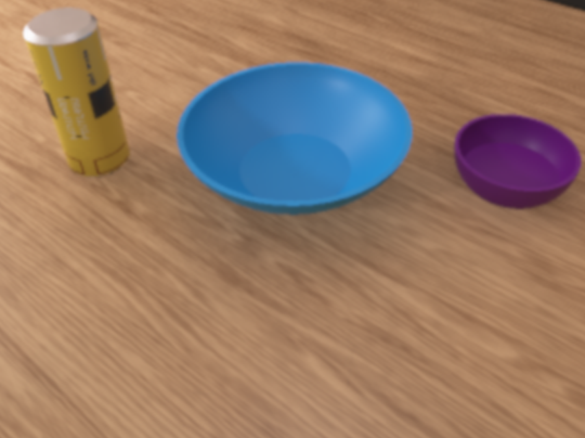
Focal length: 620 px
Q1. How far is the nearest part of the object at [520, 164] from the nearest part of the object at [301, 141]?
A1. 0.042 m

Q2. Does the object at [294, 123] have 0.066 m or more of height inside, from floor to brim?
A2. Nope

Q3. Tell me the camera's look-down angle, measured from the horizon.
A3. 46 degrees

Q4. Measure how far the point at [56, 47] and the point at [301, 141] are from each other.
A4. 0.215 m

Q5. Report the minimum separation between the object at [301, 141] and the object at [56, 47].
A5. 0.053 m

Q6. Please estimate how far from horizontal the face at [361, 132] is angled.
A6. 42 degrees

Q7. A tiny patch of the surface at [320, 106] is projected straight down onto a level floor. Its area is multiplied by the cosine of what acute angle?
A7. 43 degrees

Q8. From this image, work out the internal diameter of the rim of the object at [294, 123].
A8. 0.176 m

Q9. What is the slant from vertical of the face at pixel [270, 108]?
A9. 47 degrees

